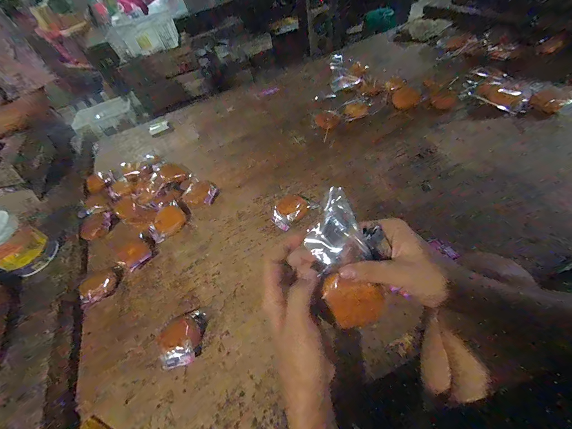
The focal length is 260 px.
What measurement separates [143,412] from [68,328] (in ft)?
0.86

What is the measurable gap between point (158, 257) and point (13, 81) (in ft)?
2.73

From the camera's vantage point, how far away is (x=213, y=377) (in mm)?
468

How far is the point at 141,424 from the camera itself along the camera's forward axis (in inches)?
17.35

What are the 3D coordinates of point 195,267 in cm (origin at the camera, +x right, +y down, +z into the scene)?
(-22.0, 12.9, 62.1)

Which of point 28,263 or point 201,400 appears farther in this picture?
point 28,263

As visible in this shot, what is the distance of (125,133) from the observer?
3.450ft

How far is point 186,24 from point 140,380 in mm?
2494

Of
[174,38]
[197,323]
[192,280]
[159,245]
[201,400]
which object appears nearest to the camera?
[201,400]

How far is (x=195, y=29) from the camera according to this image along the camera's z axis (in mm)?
2048

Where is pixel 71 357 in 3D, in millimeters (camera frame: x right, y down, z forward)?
(-440, 293, 525)

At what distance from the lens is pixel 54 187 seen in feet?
2.80

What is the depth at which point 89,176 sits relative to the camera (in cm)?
90.2

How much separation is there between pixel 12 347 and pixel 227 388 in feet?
1.42

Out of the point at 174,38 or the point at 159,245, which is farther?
the point at 174,38

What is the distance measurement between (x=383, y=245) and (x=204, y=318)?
418 mm

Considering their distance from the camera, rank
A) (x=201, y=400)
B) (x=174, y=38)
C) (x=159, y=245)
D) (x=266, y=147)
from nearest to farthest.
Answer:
(x=201, y=400)
(x=159, y=245)
(x=266, y=147)
(x=174, y=38)

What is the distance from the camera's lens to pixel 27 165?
859 millimetres

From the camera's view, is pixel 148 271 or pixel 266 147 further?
pixel 266 147

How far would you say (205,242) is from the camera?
0.66 metres

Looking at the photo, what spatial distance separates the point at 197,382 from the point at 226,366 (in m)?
0.06

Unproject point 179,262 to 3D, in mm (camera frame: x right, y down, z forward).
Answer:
(-263, 120, 636)

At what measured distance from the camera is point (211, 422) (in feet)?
1.41
